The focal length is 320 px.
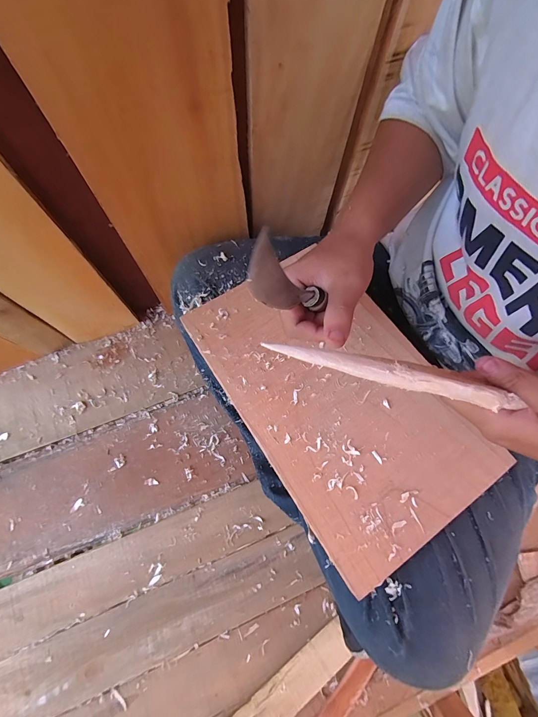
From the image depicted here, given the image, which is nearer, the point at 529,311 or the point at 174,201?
the point at 529,311

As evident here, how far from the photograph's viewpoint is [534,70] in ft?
0.613

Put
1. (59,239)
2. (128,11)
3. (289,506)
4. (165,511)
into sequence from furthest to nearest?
(165,511) > (289,506) > (59,239) > (128,11)

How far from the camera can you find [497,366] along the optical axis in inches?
9.21

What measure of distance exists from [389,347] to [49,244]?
1.336 feet

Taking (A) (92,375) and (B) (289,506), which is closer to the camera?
(B) (289,506)

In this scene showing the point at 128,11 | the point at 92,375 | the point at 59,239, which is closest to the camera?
the point at 128,11

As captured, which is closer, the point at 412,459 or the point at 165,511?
the point at 412,459

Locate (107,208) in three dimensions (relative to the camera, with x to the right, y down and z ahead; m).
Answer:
(-0.182, -0.168, 0.357)

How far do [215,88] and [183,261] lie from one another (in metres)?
0.183

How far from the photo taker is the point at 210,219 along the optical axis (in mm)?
426

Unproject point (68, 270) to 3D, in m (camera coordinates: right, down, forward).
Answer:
(-0.258, -0.113, 0.409)

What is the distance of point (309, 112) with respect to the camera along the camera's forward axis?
1.162 feet

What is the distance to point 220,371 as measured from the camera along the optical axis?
0.350m

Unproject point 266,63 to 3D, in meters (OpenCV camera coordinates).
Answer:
(-0.002, -0.268, 0.291)

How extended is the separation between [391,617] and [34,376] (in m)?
0.629

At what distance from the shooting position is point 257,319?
0.375 meters

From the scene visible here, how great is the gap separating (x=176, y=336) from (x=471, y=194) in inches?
19.07

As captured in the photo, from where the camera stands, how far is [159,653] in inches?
17.97

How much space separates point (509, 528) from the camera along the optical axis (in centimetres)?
33.9

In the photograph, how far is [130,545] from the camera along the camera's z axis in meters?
0.493

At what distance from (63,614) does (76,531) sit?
0.109 metres

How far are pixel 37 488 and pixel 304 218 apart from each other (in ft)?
2.020
